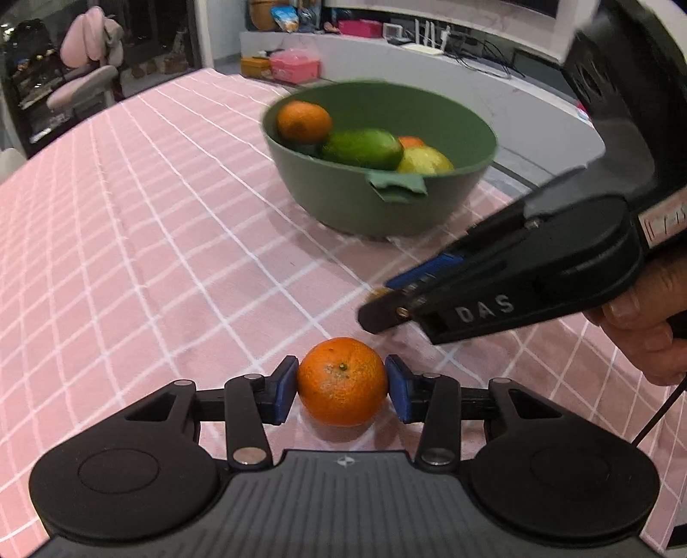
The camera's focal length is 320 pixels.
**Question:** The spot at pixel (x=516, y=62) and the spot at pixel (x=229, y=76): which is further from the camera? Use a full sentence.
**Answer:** Ranking the spot at pixel (x=516, y=62) and the spot at pixel (x=229, y=76) by depth, the farther comes out as the spot at pixel (x=516, y=62).

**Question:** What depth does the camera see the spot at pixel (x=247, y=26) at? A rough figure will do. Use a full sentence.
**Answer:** Relative to the camera, the spot at pixel (x=247, y=26) sits at a depth of 74 inches.

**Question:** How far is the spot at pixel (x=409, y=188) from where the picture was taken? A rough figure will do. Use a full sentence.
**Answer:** In this image, the depth of the spot at pixel (x=409, y=188) is roughly 7 inches.

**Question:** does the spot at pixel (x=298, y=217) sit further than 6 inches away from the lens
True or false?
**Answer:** True

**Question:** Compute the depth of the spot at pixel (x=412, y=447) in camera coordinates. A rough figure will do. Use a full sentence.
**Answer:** The spot at pixel (x=412, y=447) appears at a camera distance of 6 inches.

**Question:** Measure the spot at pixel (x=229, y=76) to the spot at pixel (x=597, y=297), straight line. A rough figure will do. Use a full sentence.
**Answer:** The direct distance between the spot at pixel (x=229, y=76) and the spot at pixel (x=597, y=297) works out to 31 inches.

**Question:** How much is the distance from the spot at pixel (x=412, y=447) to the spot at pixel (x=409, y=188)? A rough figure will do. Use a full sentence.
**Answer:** The spot at pixel (x=412, y=447) and the spot at pixel (x=409, y=188) are 6 inches apart.

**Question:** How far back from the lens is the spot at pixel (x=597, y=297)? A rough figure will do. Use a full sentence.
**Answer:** In camera coordinates, the spot at pixel (x=597, y=297) has a depth of 3 inches.

